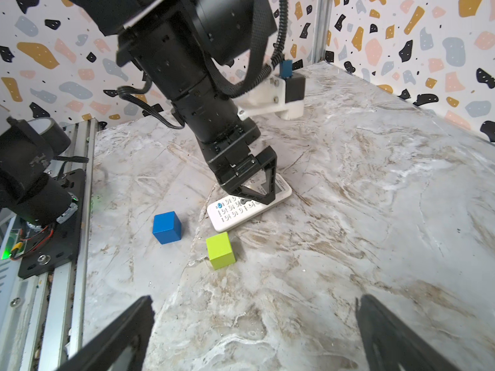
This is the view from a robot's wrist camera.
Question: width check, the yellow-green block vs 5.6 centimetres: is it wider
Answer: no

Question: distance camera the remote
Roughly is fine.
Answer: 32 centimetres

Question: Next, the distance between the yellow-green block seen at (218, 243) and the blue cube seen at (165, 223). Roughly is fine.
Answer: 9 centimetres

